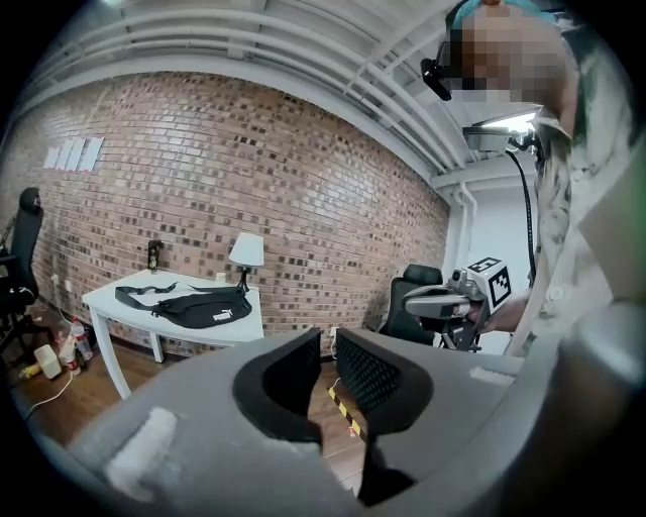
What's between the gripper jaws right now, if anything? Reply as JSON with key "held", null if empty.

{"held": null}

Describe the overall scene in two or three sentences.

An indoor room with a brick wall and white pipes along the ceiling, seen through a fisheye wrist camera. A white table against the wall holds a black fabric item and a small lamp, with black office chairs on either side. A person on the right is holding a device with a black-and-white marker cube on it.

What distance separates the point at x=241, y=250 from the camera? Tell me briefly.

The depth of the point at x=241, y=250 is 805 mm.

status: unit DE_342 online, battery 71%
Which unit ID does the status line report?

DE_342

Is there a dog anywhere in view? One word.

No

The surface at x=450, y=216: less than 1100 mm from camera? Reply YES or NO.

NO

